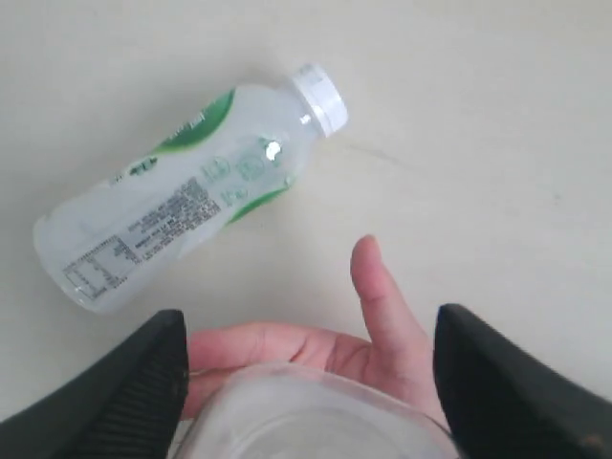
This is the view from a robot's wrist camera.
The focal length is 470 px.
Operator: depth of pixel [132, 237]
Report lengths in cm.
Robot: Somewhere near 24.1 centimeters.
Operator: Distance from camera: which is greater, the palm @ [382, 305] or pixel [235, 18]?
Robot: The farther one is pixel [235, 18].
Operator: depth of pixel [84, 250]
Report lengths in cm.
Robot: Around 23.8 centimeters.
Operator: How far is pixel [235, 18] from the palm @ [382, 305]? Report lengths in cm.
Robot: I get 21.5 centimeters.
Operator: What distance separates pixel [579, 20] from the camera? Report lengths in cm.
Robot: The depth is 30.2 centimeters.
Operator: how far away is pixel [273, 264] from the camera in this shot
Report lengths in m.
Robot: Around 0.298 meters.
